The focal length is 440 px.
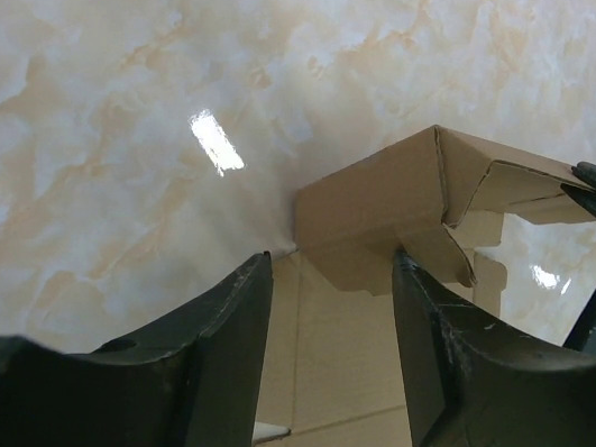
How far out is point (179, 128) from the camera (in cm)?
17.0

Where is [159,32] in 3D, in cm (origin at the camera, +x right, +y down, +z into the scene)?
(-5.2, -7.2, 16.5)

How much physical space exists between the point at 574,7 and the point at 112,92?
34.1 centimetres

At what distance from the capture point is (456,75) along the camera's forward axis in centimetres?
24.8

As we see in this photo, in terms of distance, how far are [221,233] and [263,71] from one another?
0.233 ft

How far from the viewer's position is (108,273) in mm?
160

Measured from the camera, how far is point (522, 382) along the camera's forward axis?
0.046 meters

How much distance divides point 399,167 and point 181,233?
0.284 feet

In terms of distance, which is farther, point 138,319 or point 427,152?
point 138,319

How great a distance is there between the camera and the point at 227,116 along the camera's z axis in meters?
0.179

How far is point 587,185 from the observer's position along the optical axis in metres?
0.142

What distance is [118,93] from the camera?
159 mm

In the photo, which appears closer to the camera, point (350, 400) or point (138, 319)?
point (138, 319)

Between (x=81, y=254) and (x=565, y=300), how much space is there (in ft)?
1.053

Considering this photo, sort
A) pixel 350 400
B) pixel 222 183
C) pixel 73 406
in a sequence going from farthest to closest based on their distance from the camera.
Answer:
pixel 350 400 > pixel 222 183 > pixel 73 406

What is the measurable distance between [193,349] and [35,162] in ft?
0.356

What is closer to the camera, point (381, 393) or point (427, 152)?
point (427, 152)

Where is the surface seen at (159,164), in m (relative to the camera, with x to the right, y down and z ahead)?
(-0.052, -0.022, 0.167)

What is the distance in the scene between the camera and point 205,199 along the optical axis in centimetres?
17.6

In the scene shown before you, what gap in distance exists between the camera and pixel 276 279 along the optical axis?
0.193 meters

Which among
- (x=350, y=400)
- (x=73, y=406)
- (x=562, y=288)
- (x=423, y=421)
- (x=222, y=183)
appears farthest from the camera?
(x=562, y=288)

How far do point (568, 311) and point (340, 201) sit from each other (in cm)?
25.5

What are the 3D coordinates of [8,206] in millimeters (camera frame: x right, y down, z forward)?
(-92, -6, 144)
